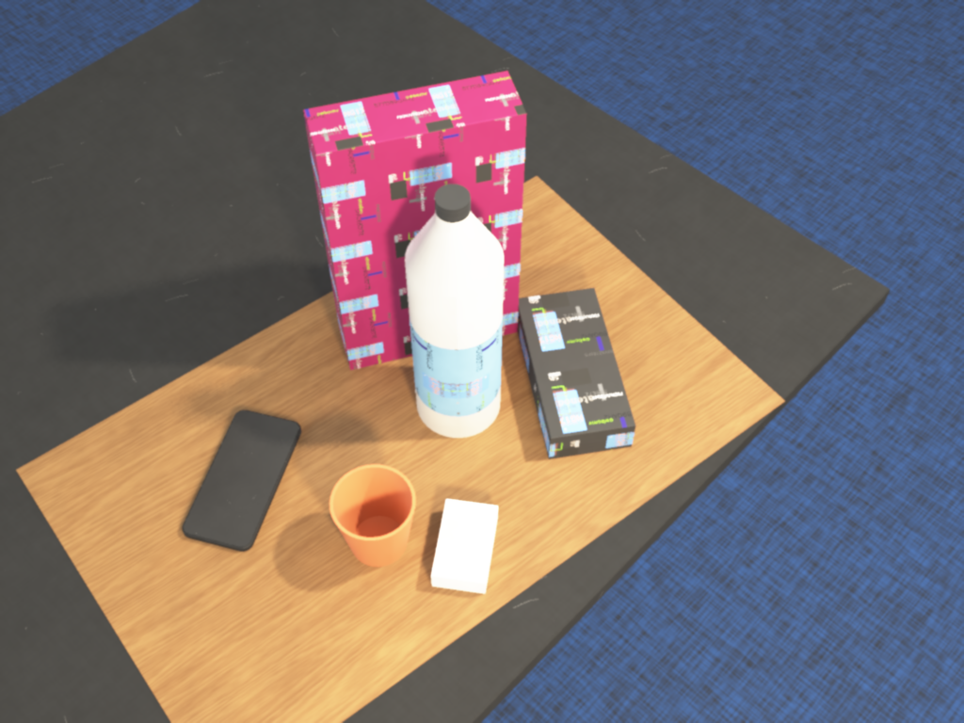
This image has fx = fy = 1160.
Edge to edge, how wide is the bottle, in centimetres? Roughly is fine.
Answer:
8 cm
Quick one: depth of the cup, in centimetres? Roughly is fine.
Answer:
113 cm
